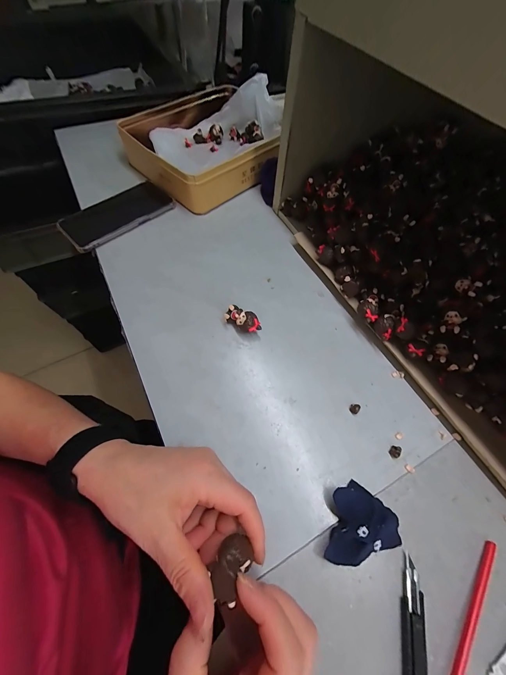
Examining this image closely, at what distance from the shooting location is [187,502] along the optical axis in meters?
0.19

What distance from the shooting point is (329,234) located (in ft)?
1.16

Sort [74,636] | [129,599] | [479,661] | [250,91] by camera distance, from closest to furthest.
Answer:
[479,661] → [74,636] → [129,599] → [250,91]

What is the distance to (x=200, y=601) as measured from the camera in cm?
15.4

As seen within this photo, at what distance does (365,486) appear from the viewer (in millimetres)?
254

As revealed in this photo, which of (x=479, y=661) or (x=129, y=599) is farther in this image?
(x=129, y=599)

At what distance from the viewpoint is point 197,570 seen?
0.536ft

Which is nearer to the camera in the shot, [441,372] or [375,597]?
[375,597]

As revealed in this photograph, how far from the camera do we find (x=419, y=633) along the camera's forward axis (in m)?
0.20

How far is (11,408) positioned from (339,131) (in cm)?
52.8

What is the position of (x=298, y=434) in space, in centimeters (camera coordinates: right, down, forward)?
(4.6, 9.8, 27.4)

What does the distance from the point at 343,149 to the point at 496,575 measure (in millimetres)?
546

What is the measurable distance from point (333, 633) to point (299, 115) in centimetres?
51.3

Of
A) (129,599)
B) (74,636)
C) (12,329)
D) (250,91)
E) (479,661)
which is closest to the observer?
(479,661)

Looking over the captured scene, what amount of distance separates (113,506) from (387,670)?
0.747 ft

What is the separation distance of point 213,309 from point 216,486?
20.7 cm

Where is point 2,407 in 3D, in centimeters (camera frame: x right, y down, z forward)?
(-21.1, 5.9, 22.7)

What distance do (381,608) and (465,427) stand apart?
178 mm

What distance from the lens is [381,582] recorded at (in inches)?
8.62

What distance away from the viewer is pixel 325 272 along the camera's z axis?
36.5cm

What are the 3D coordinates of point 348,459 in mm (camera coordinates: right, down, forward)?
(95, 121, 266)

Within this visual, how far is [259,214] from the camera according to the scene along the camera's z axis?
44.3 centimetres

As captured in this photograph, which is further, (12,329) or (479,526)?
(12,329)
